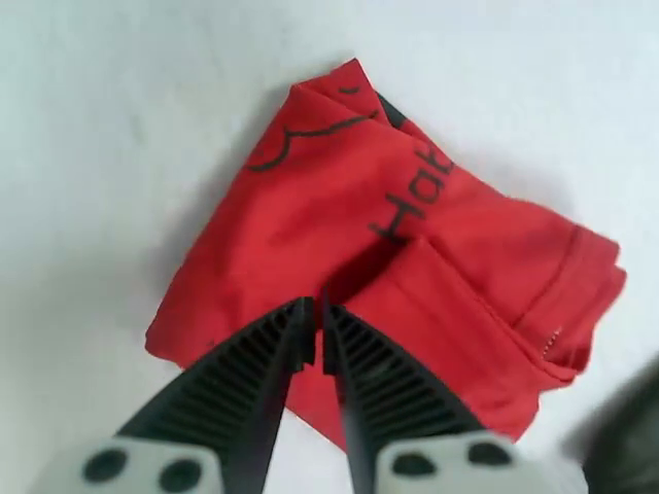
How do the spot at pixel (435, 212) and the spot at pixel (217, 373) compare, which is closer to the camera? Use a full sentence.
Of the spot at pixel (435, 212) and the spot at pixel (217, 373), the one in front from the camera's view is the spot at pixel (217, 373).
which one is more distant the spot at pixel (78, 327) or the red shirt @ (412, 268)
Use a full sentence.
In terms of distance to the camera, between the spot at pixel (78, 327) and the red shirt @ (412, 268) the larger belongs to the spot at pixel (78, 327).
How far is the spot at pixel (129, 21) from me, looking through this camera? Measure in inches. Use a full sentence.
The estimated depth of the spot at pixel (129, 21) from the camera is 7.9 inches.
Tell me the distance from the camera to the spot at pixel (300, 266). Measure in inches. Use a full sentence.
Along the camera's viewing axis, the spot at pixel (300, 266) is 7.5 inches out.
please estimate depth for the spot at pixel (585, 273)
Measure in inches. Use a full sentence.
Along the camera's viewing axis, the spot at pixel (585, 273) is 7.5 inches out.
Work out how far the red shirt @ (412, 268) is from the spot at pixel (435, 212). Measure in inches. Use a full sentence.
The Euclidean distance from the red shirt @ (412, 268) to the spot at pixel (435, 212) measures 1.1 inches.
